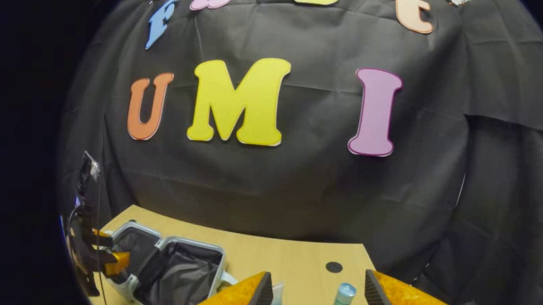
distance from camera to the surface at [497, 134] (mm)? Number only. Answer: 493
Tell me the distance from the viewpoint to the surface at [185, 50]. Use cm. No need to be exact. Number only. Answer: 76
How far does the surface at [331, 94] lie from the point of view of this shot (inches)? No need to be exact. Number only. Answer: 26
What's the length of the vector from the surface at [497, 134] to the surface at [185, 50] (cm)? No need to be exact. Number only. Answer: 130
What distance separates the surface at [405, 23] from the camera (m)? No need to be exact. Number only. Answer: 0.59
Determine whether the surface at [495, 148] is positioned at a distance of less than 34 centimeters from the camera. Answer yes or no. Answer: no
